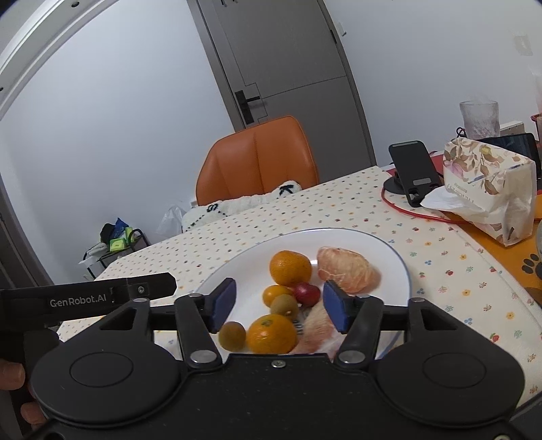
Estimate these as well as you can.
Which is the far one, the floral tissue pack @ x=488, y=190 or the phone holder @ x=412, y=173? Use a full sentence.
Ranking the floral tissue pack @ x=488, y=190 and the phone holder @ x=412, y=173 by depth, the farther comes out as the phone holder.
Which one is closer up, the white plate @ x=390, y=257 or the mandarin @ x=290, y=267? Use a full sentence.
The nearer to the camera, of the white plate @ x=390, y=257 and the mandarin @ x=290, y=267, is the white plate.
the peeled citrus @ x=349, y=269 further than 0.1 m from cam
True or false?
True
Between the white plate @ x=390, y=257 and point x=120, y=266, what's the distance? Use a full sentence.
The direct distance between the white plate @ x=390, y=257 and point x=120, y=266 works out to 0.571 m.
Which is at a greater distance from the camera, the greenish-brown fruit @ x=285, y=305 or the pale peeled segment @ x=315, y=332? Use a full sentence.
Of the pair the greenish-brown fruit @ x=285, y=305 and the pale peeled segment @ x=315, y=332, the one farther out is the greenish-brown fruit.
